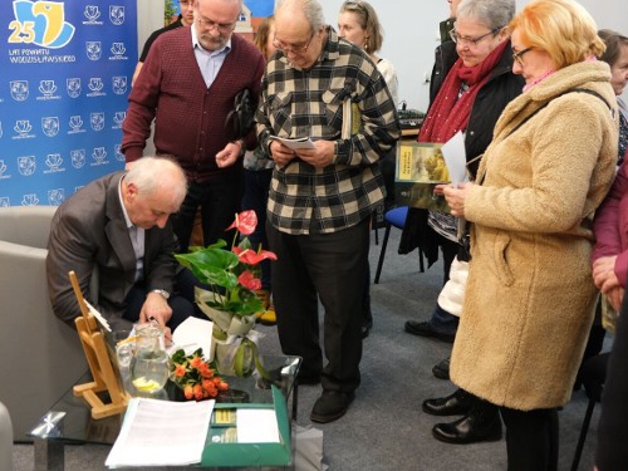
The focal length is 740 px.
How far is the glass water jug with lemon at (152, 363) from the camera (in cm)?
191.9
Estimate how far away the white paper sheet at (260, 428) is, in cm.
175.9
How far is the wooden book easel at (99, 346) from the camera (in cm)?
192.0
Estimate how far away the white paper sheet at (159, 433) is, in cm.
168.2
